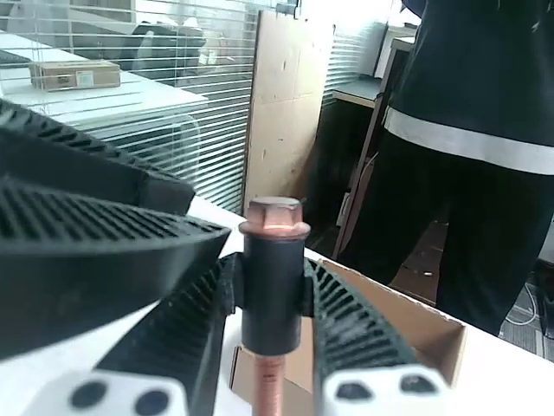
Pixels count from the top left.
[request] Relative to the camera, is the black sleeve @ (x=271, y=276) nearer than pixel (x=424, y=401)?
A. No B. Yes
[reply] A
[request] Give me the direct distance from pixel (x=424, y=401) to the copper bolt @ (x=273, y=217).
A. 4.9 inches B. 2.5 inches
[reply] B
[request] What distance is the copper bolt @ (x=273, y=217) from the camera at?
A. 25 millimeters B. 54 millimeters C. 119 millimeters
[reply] C
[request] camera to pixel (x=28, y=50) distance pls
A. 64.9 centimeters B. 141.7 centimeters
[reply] A
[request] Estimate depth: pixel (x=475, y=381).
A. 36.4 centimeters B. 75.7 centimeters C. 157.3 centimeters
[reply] A
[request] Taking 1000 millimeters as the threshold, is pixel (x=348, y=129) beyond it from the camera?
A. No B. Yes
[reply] B
